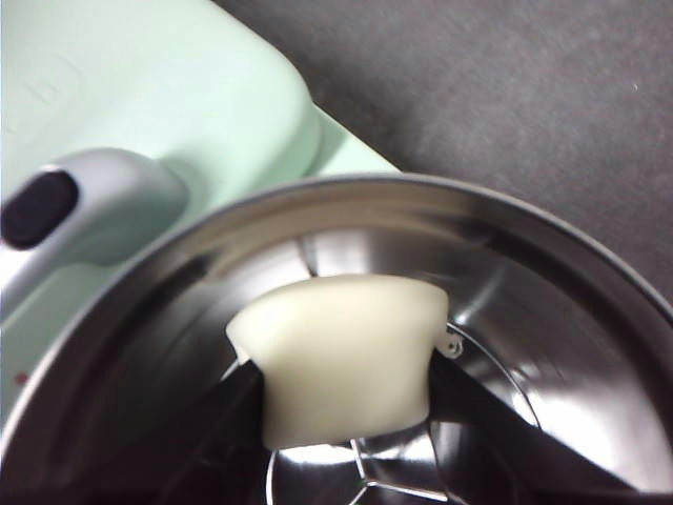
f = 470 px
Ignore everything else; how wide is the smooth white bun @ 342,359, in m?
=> My estimate is 0.044 m.
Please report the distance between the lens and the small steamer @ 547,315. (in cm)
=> 10.8 cm, roughly.
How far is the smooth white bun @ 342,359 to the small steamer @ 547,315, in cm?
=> I get 4.8 cm.
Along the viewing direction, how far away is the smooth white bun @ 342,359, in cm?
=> Roughly 9.8 cm from the viewpoint.
